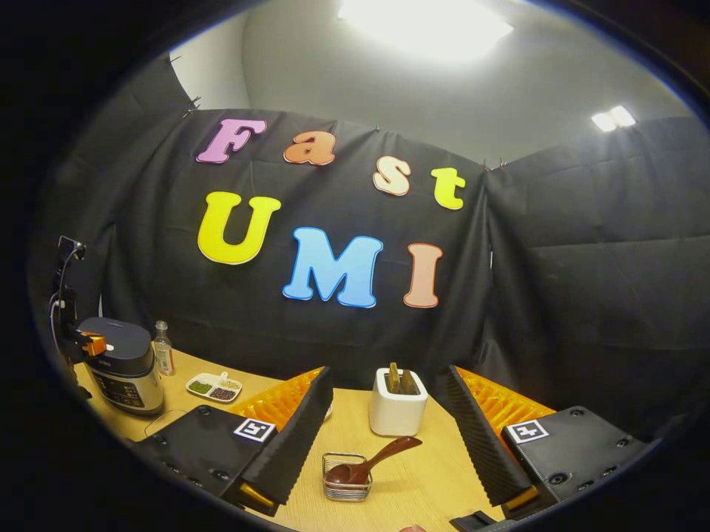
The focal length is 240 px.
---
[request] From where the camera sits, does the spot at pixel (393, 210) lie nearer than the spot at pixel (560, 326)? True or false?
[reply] false
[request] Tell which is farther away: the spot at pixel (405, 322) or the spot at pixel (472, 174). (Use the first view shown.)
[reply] the spot at pixel (472, 174)
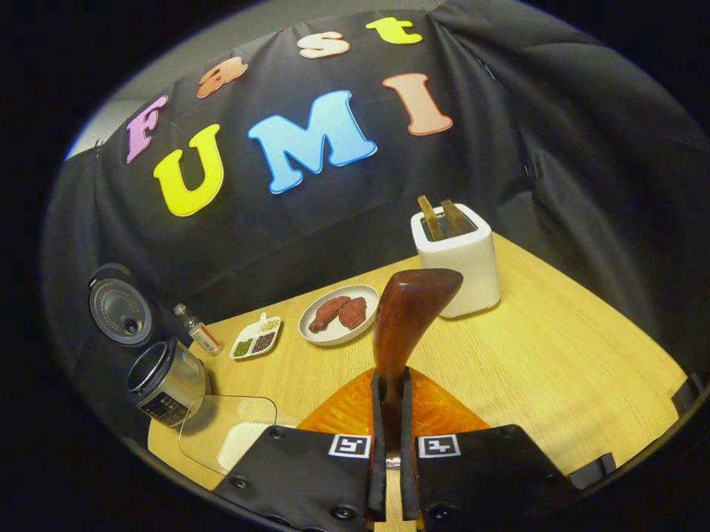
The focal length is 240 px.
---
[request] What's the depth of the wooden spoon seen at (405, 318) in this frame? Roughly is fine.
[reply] about 9 cm
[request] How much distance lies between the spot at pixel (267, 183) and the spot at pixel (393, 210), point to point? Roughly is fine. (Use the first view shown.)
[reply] about 56 cm
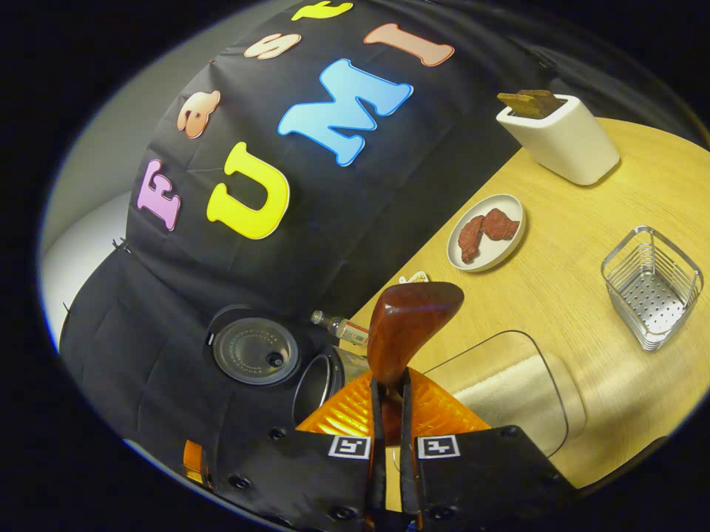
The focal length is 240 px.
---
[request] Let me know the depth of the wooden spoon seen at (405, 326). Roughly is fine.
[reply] about 9 cm
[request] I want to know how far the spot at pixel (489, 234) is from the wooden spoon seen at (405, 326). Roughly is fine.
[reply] about 45 cm
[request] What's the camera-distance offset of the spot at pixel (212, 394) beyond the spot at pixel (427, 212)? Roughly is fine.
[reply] about 14 cm
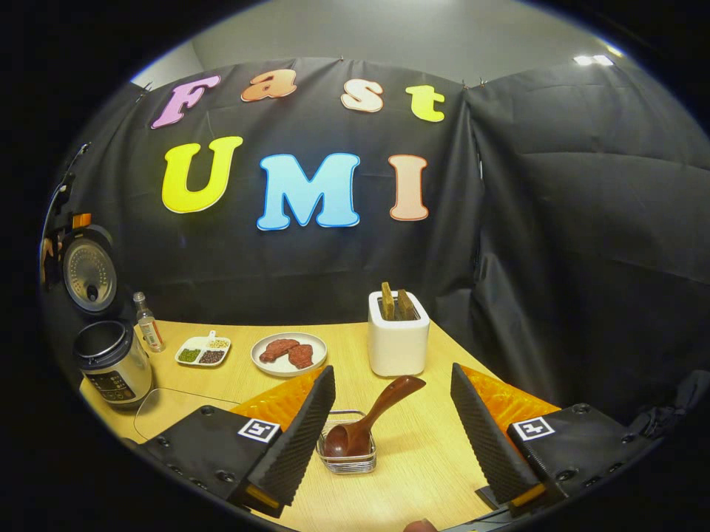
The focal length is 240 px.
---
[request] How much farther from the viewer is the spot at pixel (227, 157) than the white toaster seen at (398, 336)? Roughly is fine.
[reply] about 24 cm
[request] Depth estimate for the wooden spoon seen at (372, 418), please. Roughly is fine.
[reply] about 21 cm
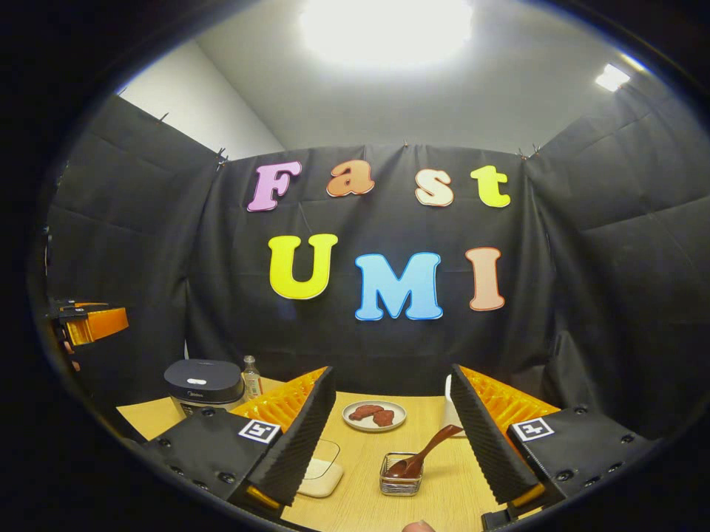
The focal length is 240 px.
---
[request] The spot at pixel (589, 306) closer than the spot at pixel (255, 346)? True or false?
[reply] true
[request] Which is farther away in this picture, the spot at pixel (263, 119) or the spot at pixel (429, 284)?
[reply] the spot at pixel (263, 119)
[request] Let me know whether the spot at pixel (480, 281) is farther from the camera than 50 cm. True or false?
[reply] true
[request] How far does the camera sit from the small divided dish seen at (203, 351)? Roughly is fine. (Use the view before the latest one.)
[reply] about 52 cm
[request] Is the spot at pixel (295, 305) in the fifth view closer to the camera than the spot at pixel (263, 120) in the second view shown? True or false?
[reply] false
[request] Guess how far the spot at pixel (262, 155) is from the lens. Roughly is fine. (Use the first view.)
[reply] about 87 cm
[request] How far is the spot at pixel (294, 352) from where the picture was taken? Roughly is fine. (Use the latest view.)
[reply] about 96 cm
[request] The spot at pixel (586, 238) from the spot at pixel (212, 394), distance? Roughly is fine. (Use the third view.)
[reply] about 146 cm
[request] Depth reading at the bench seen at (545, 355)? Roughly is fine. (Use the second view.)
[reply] about 22 cm
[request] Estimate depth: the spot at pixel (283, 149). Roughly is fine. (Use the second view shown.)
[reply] about 65 cm
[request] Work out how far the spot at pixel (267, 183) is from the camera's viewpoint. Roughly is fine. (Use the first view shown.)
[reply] about 88 cm
